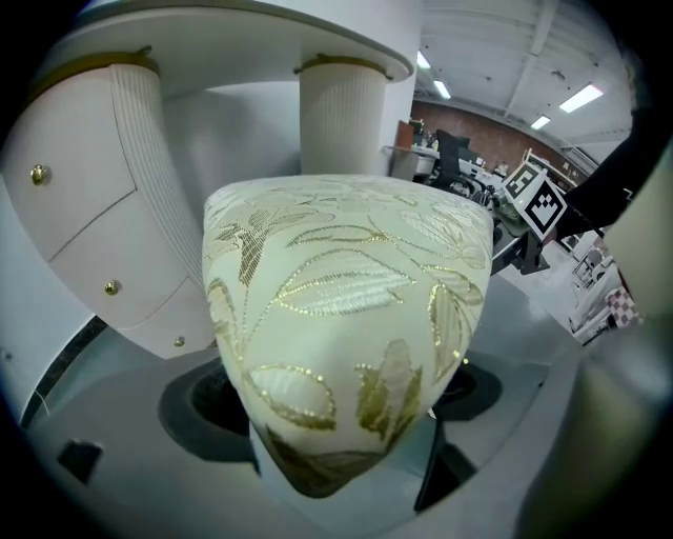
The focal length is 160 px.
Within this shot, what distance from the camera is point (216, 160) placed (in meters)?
0.406

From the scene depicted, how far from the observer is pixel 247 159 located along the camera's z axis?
48.8cm

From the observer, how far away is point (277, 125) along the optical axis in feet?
1.555

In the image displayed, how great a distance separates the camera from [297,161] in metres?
0.645

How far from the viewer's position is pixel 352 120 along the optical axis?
0.316 meters

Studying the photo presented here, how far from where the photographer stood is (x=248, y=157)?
1.591 ft

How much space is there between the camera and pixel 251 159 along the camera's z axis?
0.500m

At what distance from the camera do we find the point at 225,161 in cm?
43.4
